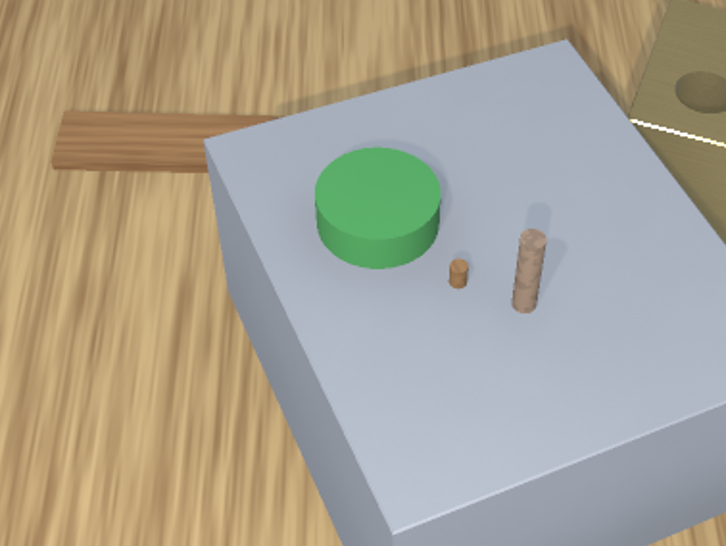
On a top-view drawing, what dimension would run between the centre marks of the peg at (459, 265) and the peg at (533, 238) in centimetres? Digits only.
1.7
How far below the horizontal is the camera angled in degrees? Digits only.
50
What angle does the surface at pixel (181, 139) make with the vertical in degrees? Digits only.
90
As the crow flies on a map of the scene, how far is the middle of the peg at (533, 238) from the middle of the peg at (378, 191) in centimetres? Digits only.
4.4
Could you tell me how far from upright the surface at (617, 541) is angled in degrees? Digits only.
0
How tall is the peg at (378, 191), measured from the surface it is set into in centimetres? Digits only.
1.1
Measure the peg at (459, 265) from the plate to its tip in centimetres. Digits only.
0.6
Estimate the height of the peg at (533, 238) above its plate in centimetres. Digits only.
2.4
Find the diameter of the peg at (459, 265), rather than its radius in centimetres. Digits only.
0.4
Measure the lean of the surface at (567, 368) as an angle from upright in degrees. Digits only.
90
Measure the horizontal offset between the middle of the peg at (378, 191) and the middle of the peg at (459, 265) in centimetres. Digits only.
2.8
